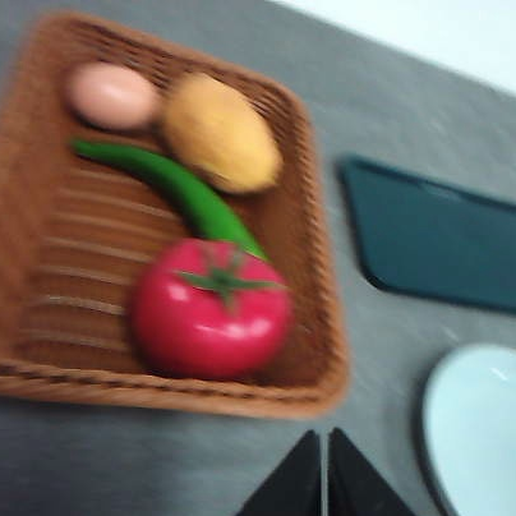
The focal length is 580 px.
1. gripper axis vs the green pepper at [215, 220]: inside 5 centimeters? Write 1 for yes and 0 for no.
0
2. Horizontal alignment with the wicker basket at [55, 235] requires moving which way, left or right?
The answer is left.
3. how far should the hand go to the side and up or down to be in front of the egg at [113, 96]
That's 14.2 centimeters to the left and 6.7 centimeters up.
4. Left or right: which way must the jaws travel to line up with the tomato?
Confirmed: left.
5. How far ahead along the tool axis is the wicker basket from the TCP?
The wicker basket: 23.3 centimeters.
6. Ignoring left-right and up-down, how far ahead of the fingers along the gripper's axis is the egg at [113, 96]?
The egg at [113, 96] is 30.6 centimeters ahead.
